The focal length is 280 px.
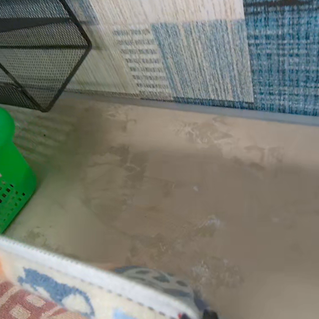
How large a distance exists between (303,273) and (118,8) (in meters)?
0.365

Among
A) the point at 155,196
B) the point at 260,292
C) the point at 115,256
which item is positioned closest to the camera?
the point at 260,292

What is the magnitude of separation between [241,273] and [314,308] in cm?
6.6

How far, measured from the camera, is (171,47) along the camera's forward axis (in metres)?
0.392

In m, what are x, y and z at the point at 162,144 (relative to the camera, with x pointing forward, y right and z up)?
(0.391, 0.007, 0.018)

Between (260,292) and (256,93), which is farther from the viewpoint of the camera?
(256,93)

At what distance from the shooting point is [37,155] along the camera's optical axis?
0.480m

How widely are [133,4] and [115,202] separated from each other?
0.768ft

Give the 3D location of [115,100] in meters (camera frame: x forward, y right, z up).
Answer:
(0.496, -0.070, 0.091)

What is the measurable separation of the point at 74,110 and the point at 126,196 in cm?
22.2

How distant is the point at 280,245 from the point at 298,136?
0.129m

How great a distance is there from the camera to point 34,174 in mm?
434

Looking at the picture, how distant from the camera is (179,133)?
1.286 ft

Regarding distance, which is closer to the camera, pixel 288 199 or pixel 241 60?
pixel 288 199

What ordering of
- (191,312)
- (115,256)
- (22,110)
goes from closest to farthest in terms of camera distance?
(191,312)
(115,256)
(22,110)

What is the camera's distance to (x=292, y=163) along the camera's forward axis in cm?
29.9

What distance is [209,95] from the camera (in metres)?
0.418

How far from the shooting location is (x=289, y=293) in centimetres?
23.1

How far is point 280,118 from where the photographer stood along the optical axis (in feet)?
1.147

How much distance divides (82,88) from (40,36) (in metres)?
0.103

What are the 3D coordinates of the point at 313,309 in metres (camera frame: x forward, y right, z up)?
(0.216, 0.128, -0.117)

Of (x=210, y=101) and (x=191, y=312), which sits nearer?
(x=191, y=312)

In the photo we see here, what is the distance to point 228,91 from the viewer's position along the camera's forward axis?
15.57 inches
